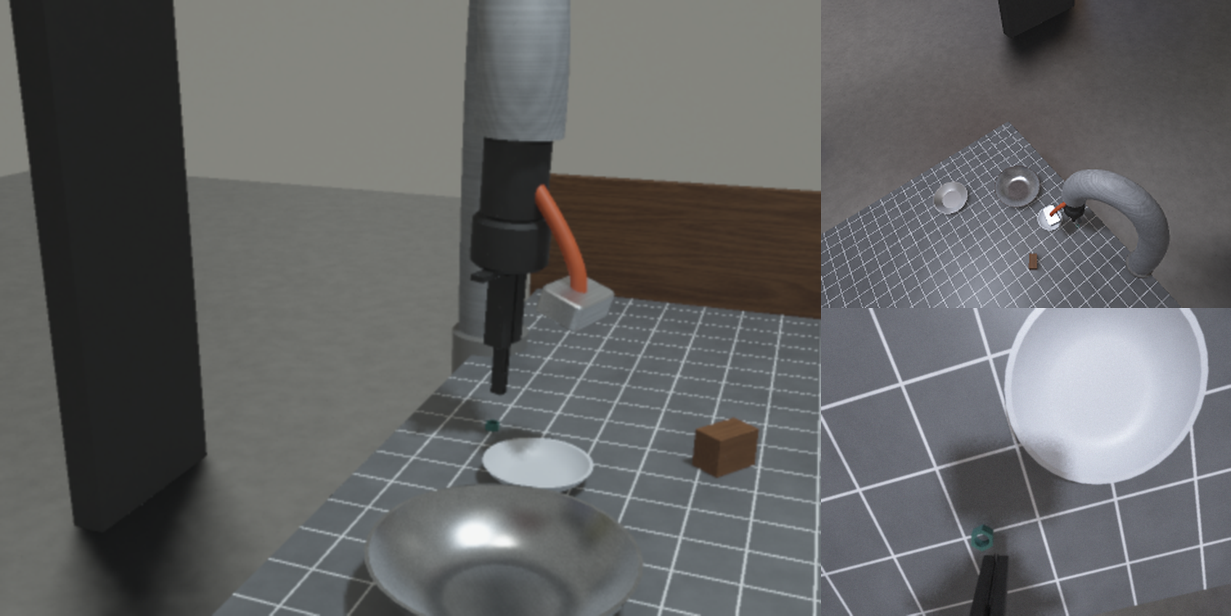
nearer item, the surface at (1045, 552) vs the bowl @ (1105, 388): The bowl @ (1105, 388)
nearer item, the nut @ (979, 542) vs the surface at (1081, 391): The surface at (1081, 391)
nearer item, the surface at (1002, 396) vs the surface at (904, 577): The surface at (1002, 396)
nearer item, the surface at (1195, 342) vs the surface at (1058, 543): The surface at (1195, 342)
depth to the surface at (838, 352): 0.13 m
